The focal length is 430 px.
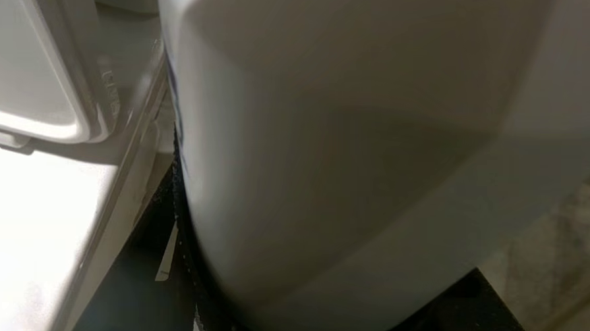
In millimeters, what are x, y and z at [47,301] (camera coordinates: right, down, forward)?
(-133, 73, 209)

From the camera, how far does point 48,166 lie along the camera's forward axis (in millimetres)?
234

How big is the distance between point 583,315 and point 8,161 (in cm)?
87.0

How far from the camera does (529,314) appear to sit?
2.392 feet

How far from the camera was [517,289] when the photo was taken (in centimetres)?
74.1

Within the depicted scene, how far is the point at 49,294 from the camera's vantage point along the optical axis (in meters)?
0.210

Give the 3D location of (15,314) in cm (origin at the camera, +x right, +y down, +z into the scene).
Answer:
(-14.8, 7.9, 20.3)

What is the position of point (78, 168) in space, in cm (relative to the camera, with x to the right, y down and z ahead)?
(-13.0, 0.2, 23.8)

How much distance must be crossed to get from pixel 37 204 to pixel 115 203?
0.044 meters

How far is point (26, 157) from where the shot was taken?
0.233 m

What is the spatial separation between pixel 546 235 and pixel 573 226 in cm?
6.4

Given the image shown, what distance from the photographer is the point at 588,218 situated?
0.839m

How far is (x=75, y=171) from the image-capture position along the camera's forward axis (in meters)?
0.237

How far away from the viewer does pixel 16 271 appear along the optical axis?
8.32 inches

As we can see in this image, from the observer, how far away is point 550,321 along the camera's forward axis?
0.730 metres
